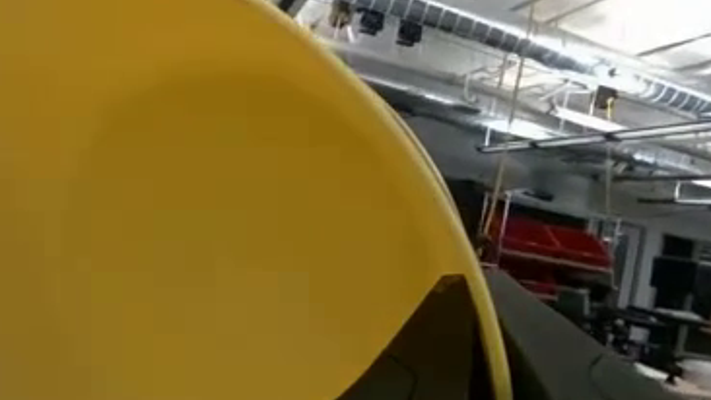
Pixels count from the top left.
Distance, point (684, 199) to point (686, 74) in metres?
1.34 m.
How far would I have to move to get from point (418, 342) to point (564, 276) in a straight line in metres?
4.82 m.
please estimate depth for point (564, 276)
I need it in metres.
4.60 m.
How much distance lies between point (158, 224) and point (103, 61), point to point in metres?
0.04 m.
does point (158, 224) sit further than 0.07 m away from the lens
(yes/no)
Yes.
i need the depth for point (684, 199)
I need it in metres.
5.49 m.
